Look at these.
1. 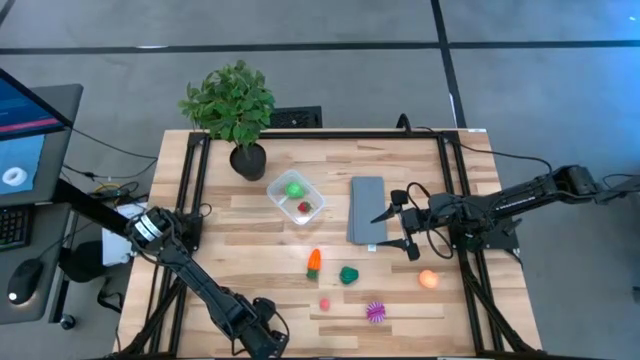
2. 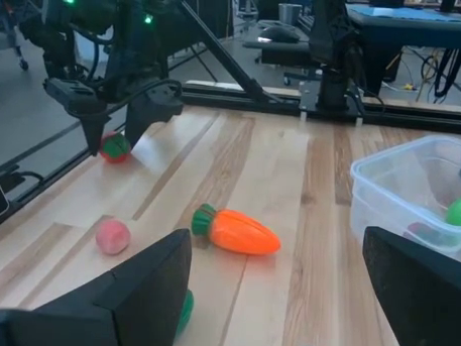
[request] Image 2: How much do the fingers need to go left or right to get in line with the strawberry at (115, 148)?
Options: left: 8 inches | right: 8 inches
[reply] left: 8 inches
